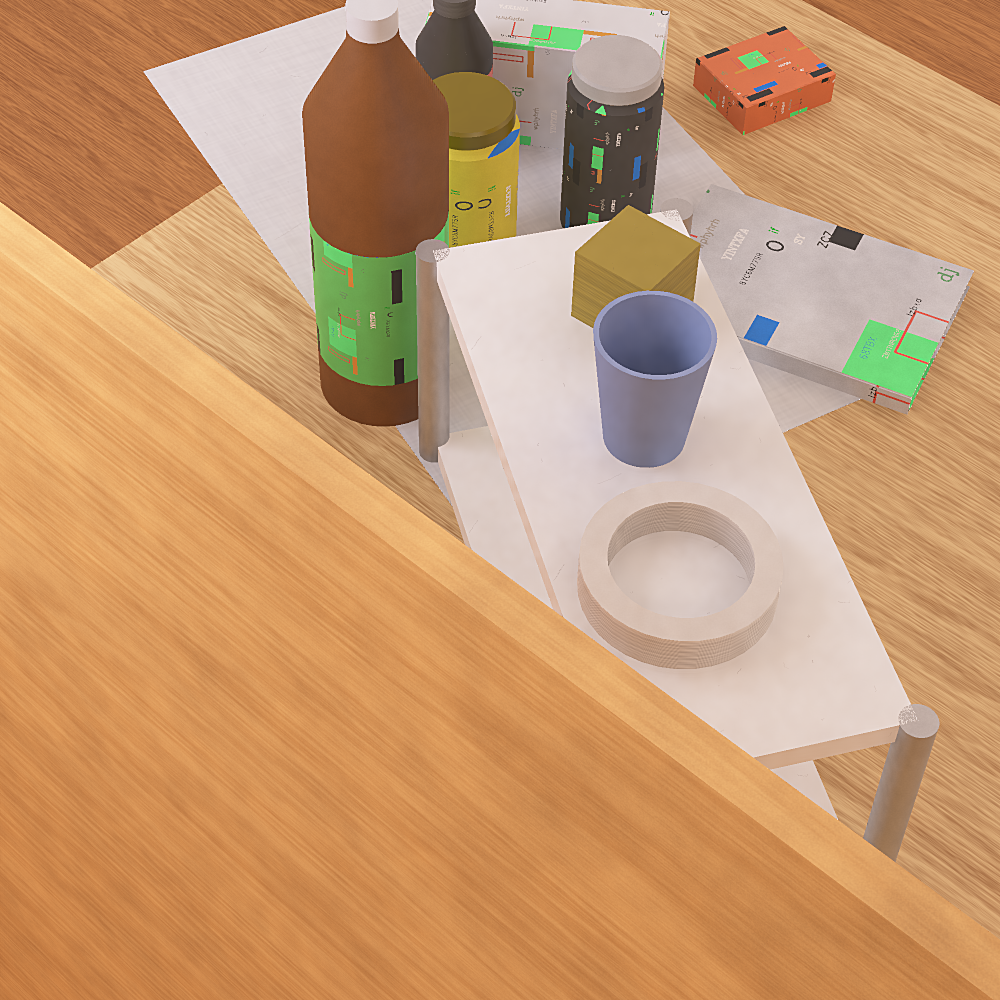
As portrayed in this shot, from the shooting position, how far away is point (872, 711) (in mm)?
1042

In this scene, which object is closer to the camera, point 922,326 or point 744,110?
point 922,326

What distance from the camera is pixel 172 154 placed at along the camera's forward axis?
2.640 m

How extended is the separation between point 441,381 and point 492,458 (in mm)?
71

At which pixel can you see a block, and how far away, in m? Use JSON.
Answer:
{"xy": [632, 263], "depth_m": 1.173}

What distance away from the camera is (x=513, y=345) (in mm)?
1201

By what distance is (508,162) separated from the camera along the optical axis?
4.612 ft

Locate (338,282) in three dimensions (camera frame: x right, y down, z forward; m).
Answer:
(-0.101, -0.136, 1.310)

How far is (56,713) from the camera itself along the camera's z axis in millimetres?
1243

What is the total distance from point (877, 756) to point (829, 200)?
1.611ft

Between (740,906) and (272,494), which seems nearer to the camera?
(740,906)

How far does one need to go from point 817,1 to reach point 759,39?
51.13 inches

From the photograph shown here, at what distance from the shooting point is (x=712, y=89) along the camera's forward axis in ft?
5.297

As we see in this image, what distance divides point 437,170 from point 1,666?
0.400m

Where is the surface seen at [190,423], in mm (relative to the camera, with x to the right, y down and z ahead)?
(-129, -32, 871)

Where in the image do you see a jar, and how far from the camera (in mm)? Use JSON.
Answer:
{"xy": [611, 130], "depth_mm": 1424}

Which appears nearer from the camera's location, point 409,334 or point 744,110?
point 409,334

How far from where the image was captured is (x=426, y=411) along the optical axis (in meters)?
1.346

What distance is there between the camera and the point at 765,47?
5.339ft
